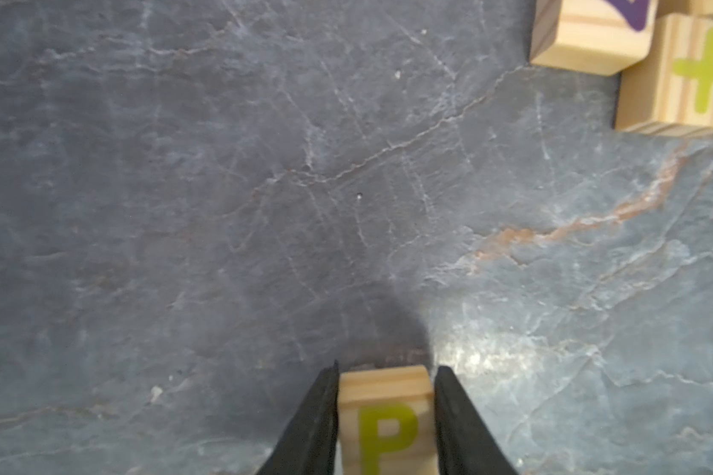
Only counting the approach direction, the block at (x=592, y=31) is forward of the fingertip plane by 0.035 meters.
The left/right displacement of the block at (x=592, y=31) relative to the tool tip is 0.063 meters to the right.
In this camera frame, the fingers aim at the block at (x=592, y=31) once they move up.
